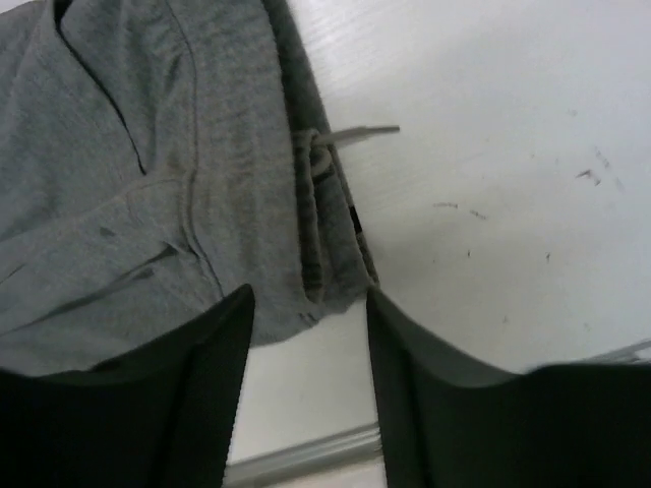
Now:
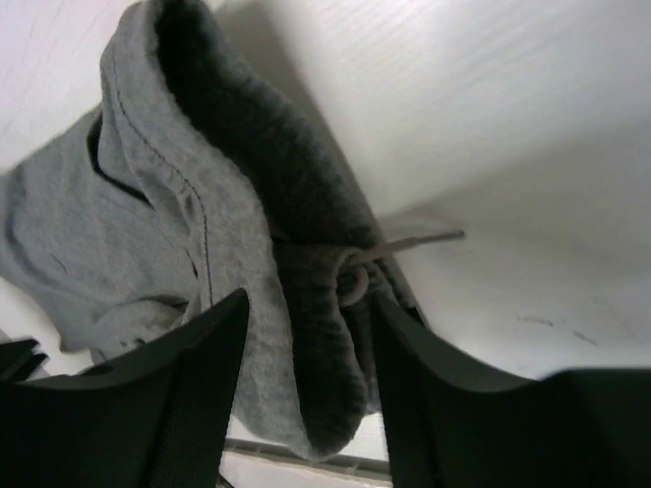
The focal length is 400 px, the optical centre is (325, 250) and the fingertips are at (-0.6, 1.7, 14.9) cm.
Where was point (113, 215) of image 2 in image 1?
[43, 99]
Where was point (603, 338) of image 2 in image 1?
[489, 211]
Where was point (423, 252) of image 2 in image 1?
[363, 147]
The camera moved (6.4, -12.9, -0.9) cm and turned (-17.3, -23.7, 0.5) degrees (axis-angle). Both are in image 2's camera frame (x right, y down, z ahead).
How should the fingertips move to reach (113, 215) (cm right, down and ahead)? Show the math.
In image 1: (43, 99)
Lens distortion: small
Without the rotation = (43, 99) rotated by (17.3, 23.7, -0.5) degrees = (219, -14)
Shift in y = -14 - 215 = -229 px
Pixels from centre = -14 - 250 = -264 px
Depth = (focal length * move down - pixels from centre * move ahead) / shift = (400 * (-12.9) - (-264) * (-0.9)) / (-229) = (-5160 - 237.6) / (-229) = -5397.6 / (-229) = 23.6 cm
Right of the camera ~ -12.7 cm
Down from the camera ~ -2.1 cm
From the fingertips = (right, down, depth) - fingertips = (-12.7, -2.1, 23.6) - (-0.6, 1.7, 14.9) = (-12.1, -3.8, 8.7) cm
If I closed now, would that point be between the fingertips? no
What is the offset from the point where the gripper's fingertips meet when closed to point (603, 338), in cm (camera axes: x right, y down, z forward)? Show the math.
In image 1: (489, 211)
Lens distortion: small
Without the rotation = (489, 211) rotated by (17.3, 23.7, -0.5) degrees = (773, 37)
Shift in y = 37 - 338 = -301 px
Pixels from centre = 37 - 250 = -213 px
Depth = (focal length * move down - pixels from centre * move ahead) / shift = (400 * (-12.9) - (-213) * (-0.9)) / (-301) = (-5160 - 191.7) / (-301) = -5351.7 / (-301) = 17.8 cm
Right of the camera ~ 12.6 cm
Down from the camera ~ 4.0 cm
From the fingertips = (right, down, depth) - fingertips = (12.6, 4.0, 17.8) - (-0.6, 1.7, 14.9) = (13.2, 2.3, 2.9) cm
If I closed now, would that point be between the fingertips? no
